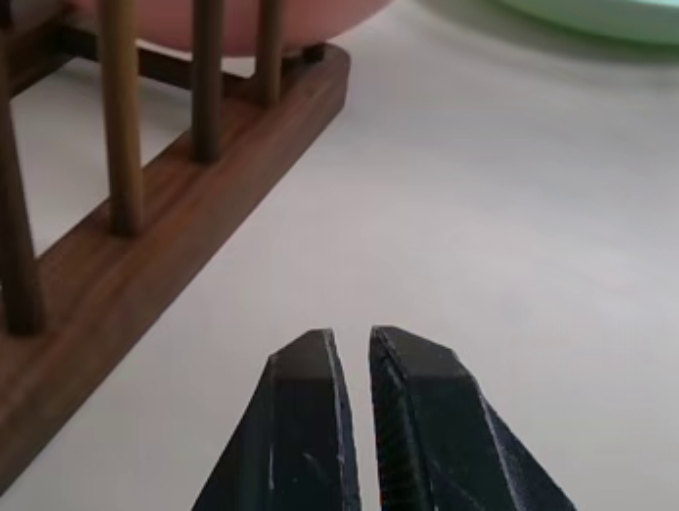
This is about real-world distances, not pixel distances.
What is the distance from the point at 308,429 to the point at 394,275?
14.9cm

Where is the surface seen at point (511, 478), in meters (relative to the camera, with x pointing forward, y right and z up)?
(0.071, 0.016, -0.020)

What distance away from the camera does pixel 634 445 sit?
18.3 centimetres

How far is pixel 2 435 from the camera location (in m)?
0.142

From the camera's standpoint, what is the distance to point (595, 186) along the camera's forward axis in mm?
270

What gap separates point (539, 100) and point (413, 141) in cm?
6.7

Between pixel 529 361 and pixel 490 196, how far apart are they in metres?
0.073

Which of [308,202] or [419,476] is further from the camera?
[308,202]

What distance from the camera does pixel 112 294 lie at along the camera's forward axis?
17.2cm

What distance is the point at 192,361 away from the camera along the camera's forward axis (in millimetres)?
187

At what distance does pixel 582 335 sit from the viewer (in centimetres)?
21.0

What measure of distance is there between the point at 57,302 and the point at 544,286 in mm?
134

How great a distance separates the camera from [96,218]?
195 mm

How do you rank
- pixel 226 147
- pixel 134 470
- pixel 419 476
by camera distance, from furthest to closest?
pixel 226 147
pixel 134 470
pixel 419 476

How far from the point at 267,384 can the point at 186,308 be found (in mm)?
123

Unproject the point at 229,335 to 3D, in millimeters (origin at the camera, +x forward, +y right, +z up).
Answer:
(195, -28, -21)

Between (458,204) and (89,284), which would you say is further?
(458,204)

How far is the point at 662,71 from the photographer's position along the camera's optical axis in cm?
35.3

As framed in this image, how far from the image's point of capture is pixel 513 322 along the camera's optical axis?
211mm

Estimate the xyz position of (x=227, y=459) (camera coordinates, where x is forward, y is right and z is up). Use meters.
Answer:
(0.072, -0.011, -0.019)

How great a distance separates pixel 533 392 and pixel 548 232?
0.070m

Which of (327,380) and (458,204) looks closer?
(327,380)

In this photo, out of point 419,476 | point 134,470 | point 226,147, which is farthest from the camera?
point 226,147
